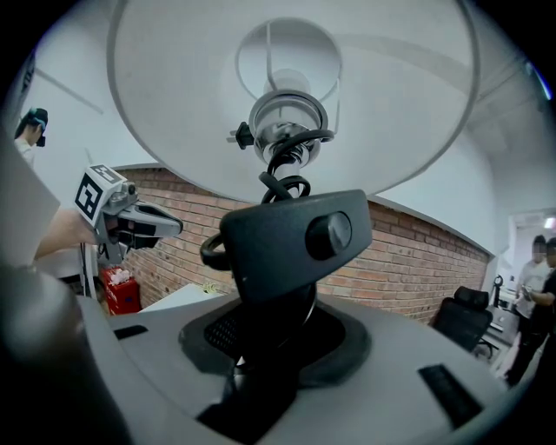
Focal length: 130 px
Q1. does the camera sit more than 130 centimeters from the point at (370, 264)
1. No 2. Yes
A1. 1

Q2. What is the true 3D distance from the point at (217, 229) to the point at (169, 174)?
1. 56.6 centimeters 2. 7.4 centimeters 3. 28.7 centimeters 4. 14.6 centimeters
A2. 1

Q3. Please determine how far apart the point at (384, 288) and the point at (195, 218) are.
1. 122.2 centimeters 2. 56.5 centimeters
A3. 1

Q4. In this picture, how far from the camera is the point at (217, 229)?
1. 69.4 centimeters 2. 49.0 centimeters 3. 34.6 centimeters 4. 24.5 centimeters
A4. 1

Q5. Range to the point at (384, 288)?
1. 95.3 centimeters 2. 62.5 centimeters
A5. 2

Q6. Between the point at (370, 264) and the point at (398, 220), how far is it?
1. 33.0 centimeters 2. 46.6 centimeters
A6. 1

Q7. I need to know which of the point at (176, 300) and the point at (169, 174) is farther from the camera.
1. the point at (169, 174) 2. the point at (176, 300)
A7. 1

